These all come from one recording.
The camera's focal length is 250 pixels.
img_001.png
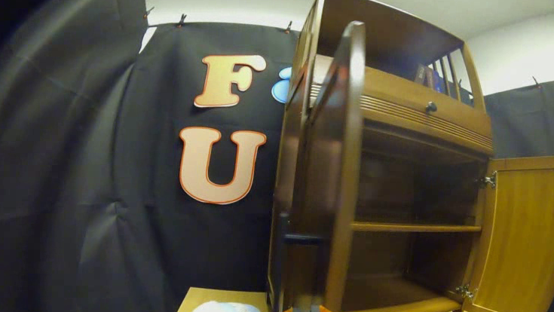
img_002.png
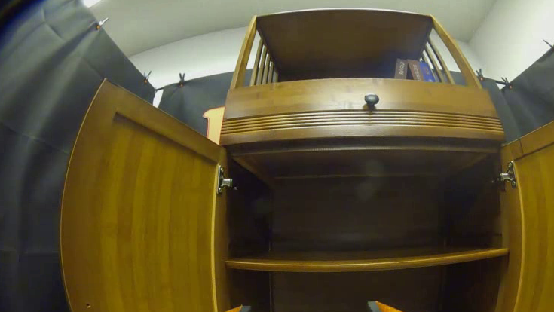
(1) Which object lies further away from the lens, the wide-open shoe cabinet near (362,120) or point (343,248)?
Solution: point (343,248)
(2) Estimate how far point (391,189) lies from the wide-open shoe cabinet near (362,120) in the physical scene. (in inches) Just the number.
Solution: 15
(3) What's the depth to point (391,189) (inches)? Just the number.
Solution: 27
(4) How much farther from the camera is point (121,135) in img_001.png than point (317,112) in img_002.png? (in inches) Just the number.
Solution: 16
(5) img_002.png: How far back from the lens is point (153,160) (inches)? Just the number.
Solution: 11
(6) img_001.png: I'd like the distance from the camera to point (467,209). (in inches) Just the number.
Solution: 22
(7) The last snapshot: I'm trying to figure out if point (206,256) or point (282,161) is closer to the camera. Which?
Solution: point (206,256)
